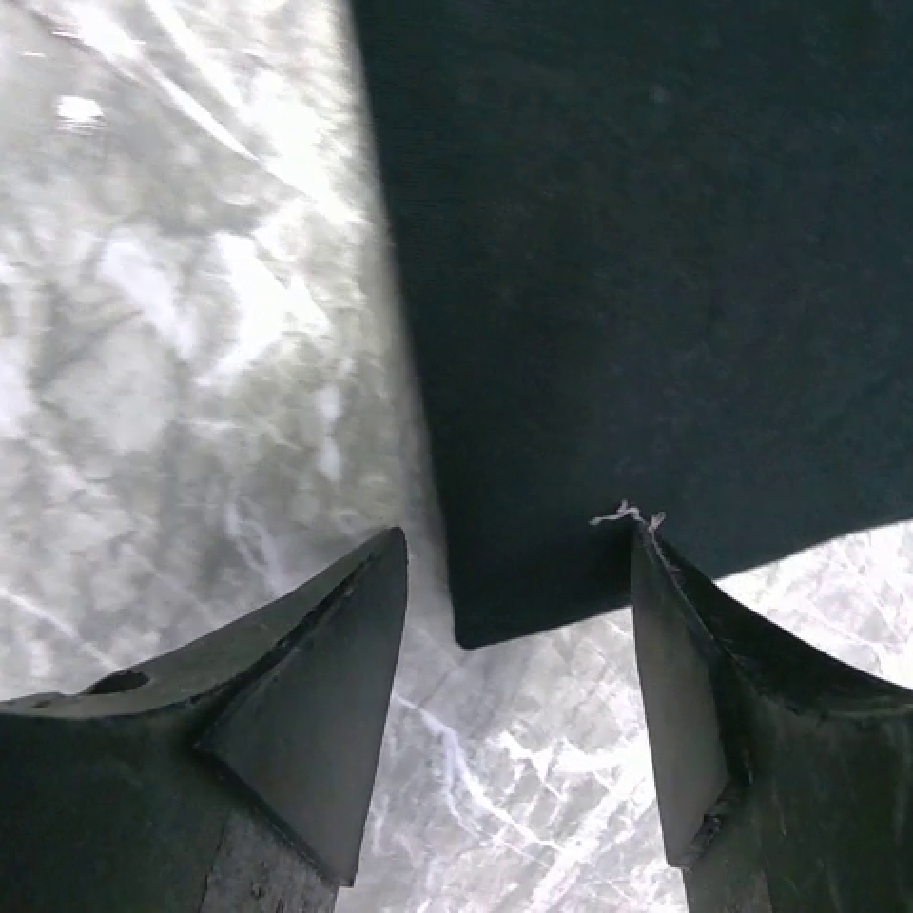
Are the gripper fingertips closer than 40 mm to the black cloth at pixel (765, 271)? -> no
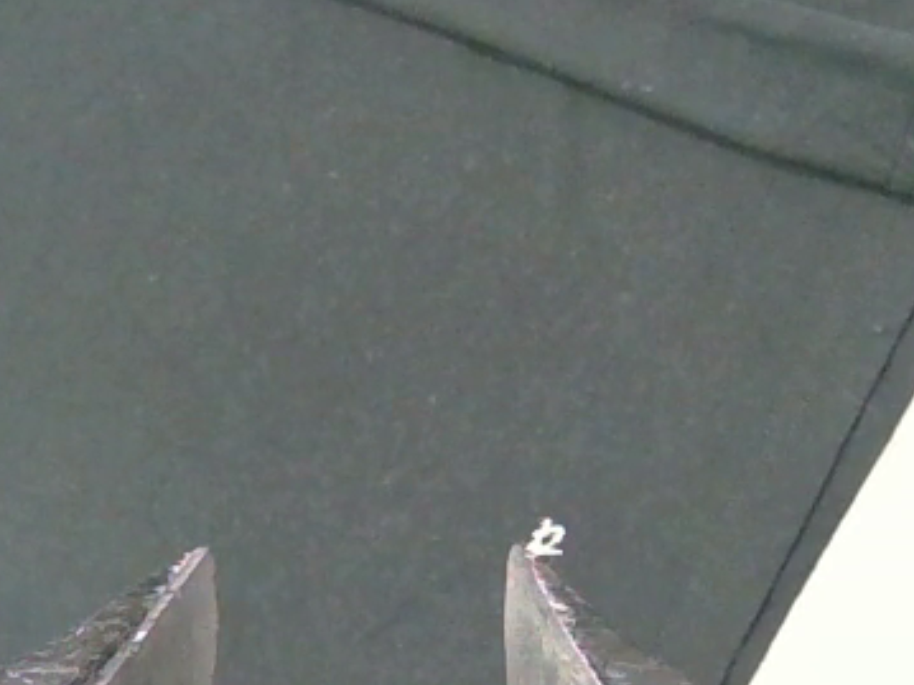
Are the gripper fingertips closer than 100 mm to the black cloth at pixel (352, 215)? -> no
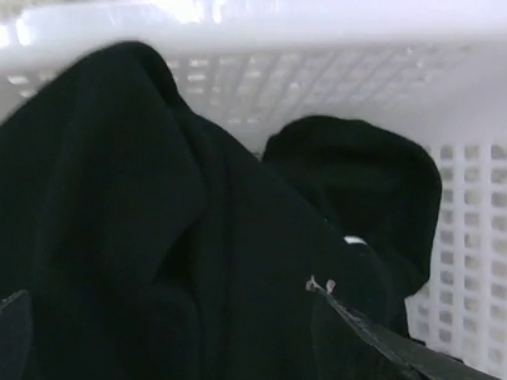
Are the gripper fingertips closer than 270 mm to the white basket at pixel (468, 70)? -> yes
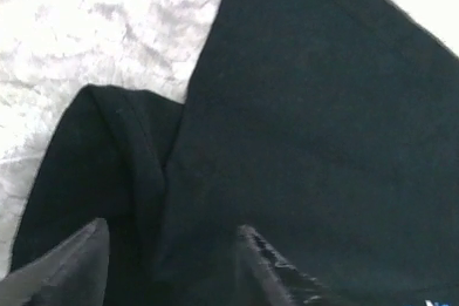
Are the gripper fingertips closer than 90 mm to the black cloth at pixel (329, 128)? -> no
